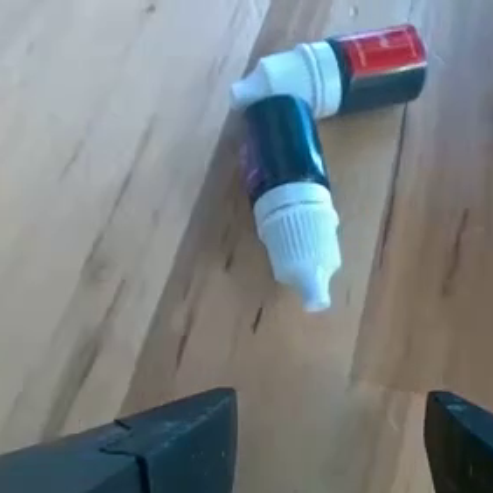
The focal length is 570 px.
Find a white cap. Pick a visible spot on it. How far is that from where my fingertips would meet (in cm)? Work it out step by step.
Where the fingertips would meet: at (339, 412), depth: about 10.9 cm
White cap: at (296, 215), depth: about 11.8 cm
Ahead = object depth - fingertip depth = 11.8 - 10.9 = 0.9 cm
Right of the fingertips: about -0.8 cm
Down from the fingertips: about -4.0 cm
Distance = sqrt(ahead^2 + right^2 + down^2) = sqrt(0.9^2 + (-0.8)^2 + (-4.0)^2) = 4.2 cm
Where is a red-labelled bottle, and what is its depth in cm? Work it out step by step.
Location: (350, 72)
Opposite edges: (233, 94), (425, 59)
Size in pixels = sqrt((425 - 233)^2 + (94 - 59)^2) = 195 px
Physical size: about 4.9 cm
Depth = focal length * physical size / size in pixels = 570 * 4.9 / 195 = 14.3 cm
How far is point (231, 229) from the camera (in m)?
0.133
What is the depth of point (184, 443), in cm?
7.8
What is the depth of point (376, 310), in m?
0.130
